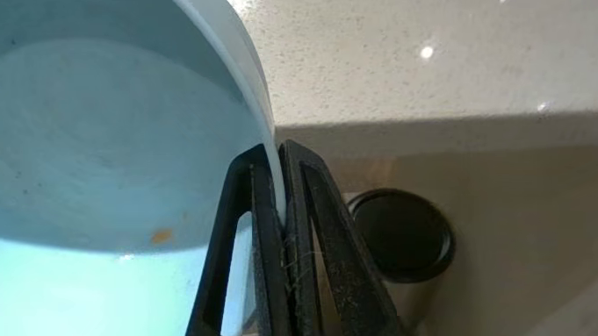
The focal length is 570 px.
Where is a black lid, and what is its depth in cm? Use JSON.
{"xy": [402, 234], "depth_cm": 98.1}
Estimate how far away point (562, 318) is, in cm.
74.3
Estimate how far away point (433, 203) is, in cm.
101.9
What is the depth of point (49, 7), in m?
0.156
